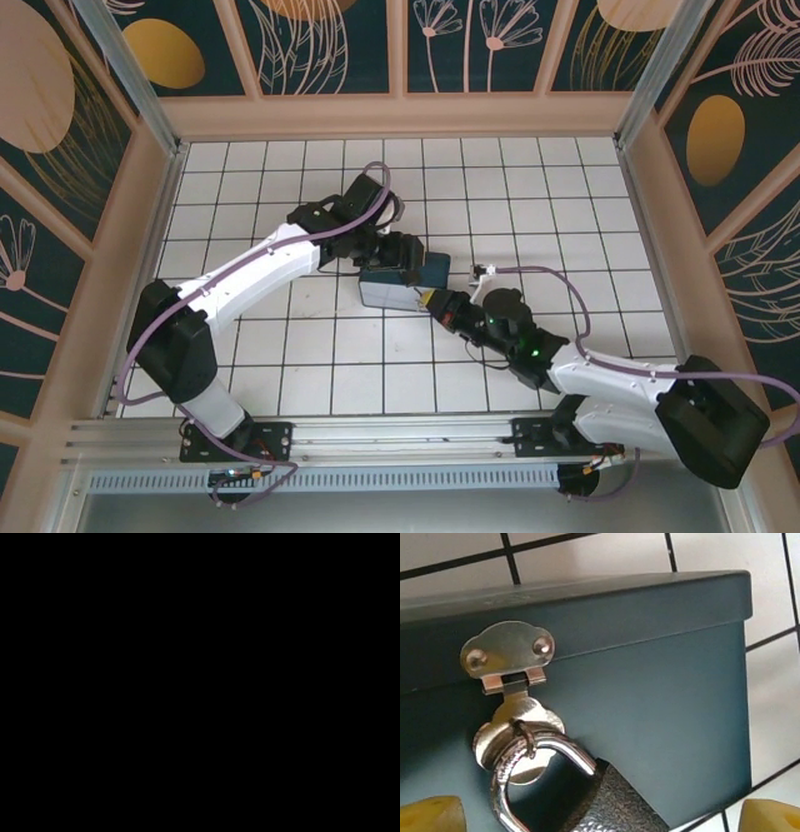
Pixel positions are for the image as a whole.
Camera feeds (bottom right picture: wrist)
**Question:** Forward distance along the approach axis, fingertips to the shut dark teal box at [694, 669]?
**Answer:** The approach-axis offset between the TCP and the shut dark teal box at [694, 669] is 5.6 cm.

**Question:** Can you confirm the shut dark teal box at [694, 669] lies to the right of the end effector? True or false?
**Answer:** true

